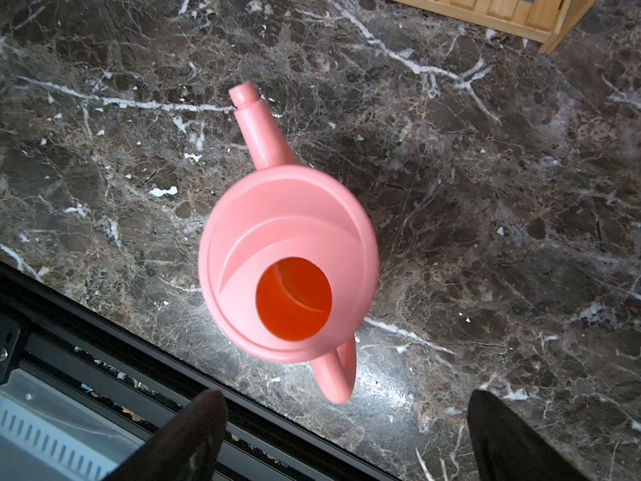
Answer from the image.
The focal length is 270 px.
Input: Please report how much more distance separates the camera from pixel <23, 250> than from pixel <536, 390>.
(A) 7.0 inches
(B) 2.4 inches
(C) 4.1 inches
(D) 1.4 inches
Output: C
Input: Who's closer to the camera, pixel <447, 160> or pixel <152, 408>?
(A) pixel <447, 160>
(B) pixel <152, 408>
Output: A
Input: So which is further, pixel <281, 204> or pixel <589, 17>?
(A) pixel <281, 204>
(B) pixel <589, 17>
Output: B
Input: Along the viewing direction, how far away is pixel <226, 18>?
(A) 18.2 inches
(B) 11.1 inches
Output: B
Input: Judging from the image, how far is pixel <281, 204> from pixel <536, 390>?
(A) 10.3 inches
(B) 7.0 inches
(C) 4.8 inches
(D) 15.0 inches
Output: A
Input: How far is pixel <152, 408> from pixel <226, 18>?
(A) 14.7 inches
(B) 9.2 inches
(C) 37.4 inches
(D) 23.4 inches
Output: A
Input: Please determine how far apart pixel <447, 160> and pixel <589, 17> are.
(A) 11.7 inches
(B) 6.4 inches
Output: B
